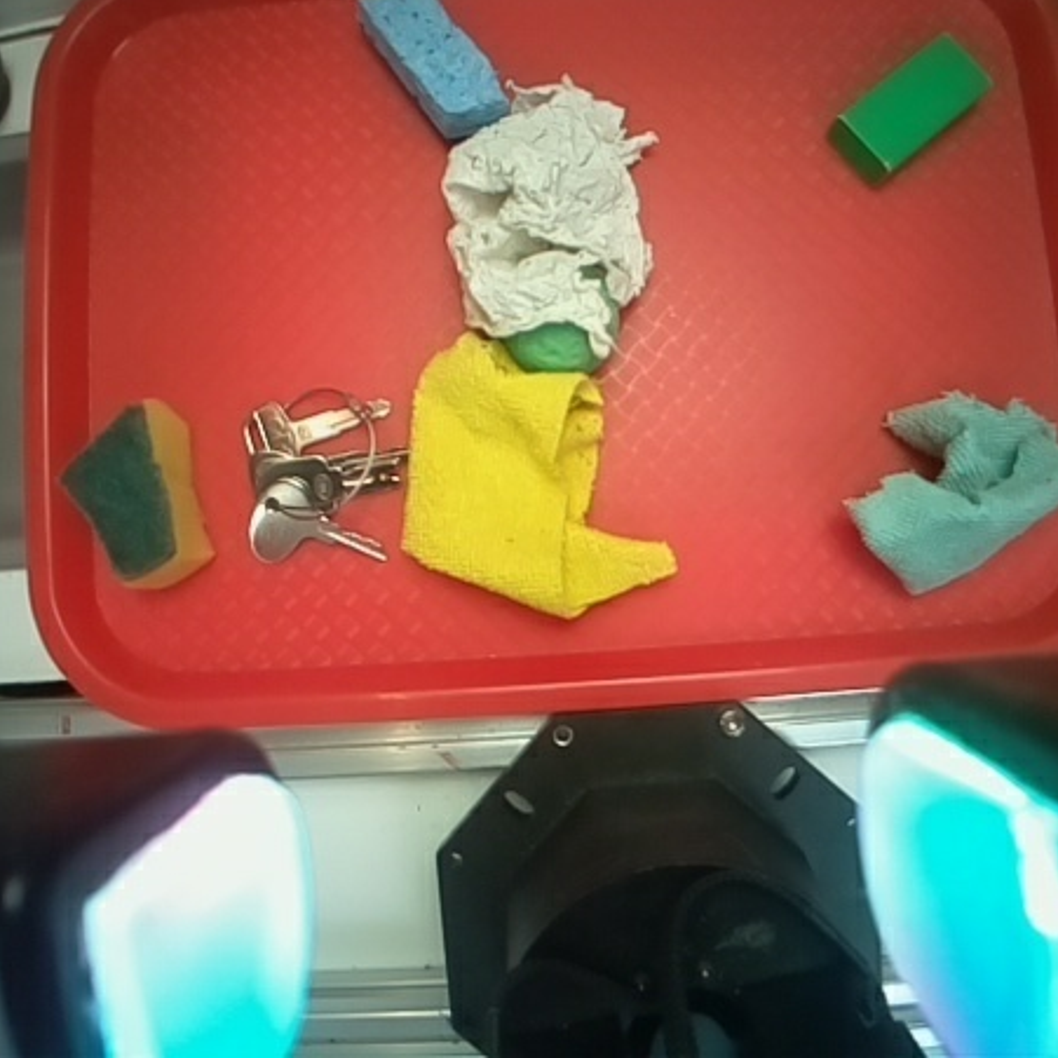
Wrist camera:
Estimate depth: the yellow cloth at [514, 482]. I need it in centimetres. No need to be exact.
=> Roughly 28 cm from the viewpoint.
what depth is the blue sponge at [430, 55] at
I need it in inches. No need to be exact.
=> The blue sponge at [430, 55] sits about 11 in away.
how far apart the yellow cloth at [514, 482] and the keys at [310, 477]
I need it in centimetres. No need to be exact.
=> Best guess: 8 cm.
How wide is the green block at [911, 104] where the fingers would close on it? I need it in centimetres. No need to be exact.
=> Roughly 3 cm.
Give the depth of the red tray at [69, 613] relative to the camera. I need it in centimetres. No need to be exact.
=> That's 27 cm.
